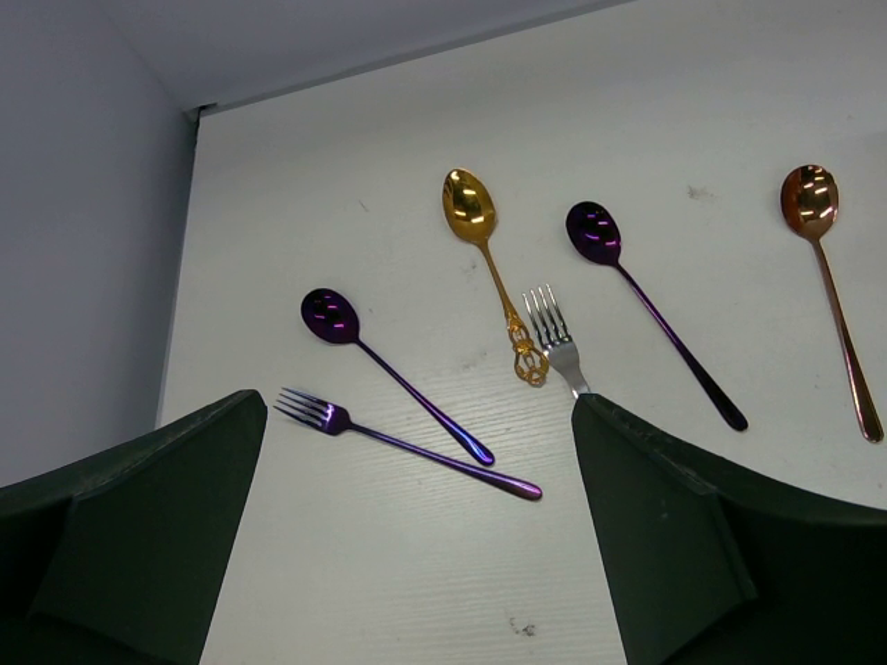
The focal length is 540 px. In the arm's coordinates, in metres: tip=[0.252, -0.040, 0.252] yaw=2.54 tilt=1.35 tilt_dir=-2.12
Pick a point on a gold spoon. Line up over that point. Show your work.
Gold spoon: pixel (469, 211)
Spot straight below the gripper: (509, 527)
Offset right in the picture ≈ -0.018 m
Offset up in the picture ≈ 0.251 m
Picture right, in the arm's axes = (cos(yaw), sin(yaw)) = (cos(2.54), sin(2.54)) = (-0.824, 0.566)
Picture up, in the arm's axes = (-sin(yaw), cos(yaw)) = (-0.566, -0.824)
Move = offset right · picture right + offset up · picture up = -0.018 · (-0.824, 0.566) + 0.251 · (-0.566, -0.824) = (-0.127, -0.217) m
Target = tip + move = (0.252, -0.040) + (-0.127, -0.217) = (0.125, -0.257) m
Distance to move = √((-0.127)² + (-0.217)²) = 0.251 m
Lined up before moving (within 0.02 m)? 0.251 ≥ 0.02, so no
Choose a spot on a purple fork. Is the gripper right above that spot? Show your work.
Purple fork: pixel (312, 412)
Spot straight below the gripper: (509, 527)
Offset right in the picture ≈ -0.151 m
Offset up in the picture ≈ 0.091 m
Picture right, in the arm's axes = (cos(yaw), sin(yaw)) = (cos(2.54), sin(2.54)) = (-0.824, 0.566)
Picture up, in the arm's axes = (-sin(yaw), cos(yaw)) = (-0.566, -0.824)
Move = offset right · picture right + offset up · picture up = -0.151 · (-0.824, 0.566) + 0.091 · (-0.566, -0.824) = (0.073, -0.160) m
Target = tip + move = (0.252, -0.040) + (0.073, -0.160) = (0.325, -0.200) m
Distance to move = √(0.073² + (-0.160)²) = 0.176 m
Lined up (within 0.02 m)? 0.176 ≥ 0.02, so no
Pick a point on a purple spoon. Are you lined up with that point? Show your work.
Purple spoon: pixel (327, 315)
Spot straight below the gripper: (509, 527)
Offset right in the picture ≈ -0.138 m
Offset up in the picture ≈ 0.167 m
Picture right, in the arm's axes = (cos(yaw), sin(yaw)) = (cos(2.54), sin(2.54)) = (-0.824, 0.566)
Picture up, in the arm's axes = (-sin(yaw), cos(yaw)) = (-0.566, -0.824)
Move = offset right · picture right + offset up · picture up = -0.138 · (-0.824, 0.566) + 0.167 · (-0.566, -0.824) = (0.019, -0.216) m
Target = tip + move = (0.252, -0.040) + (0.019, -0.216) = (0.271, -0.256) m
Distance to move = √(0.019² + (-0.216)²) = 0.217 m
Lined up (within 0.02 m)? 0.217 ≥ 0.02, so no
